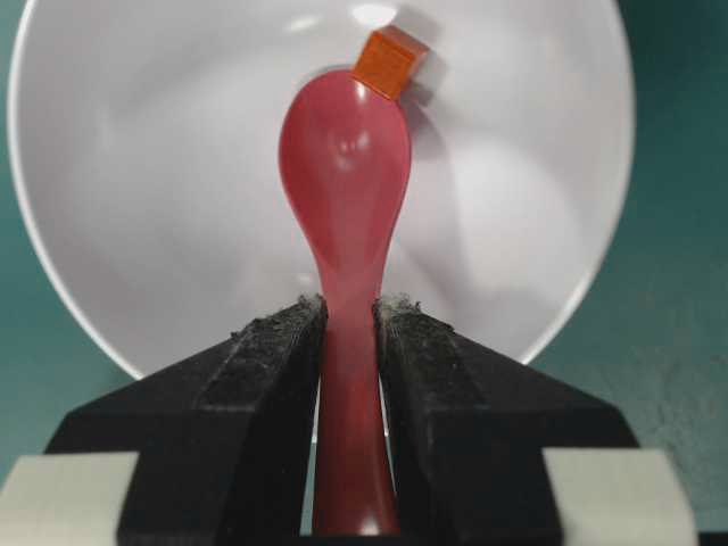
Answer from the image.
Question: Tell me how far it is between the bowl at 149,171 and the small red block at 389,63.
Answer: 8.3 cm

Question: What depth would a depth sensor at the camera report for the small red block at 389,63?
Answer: 18.6 cm

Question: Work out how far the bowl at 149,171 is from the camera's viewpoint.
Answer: 22.3 cm

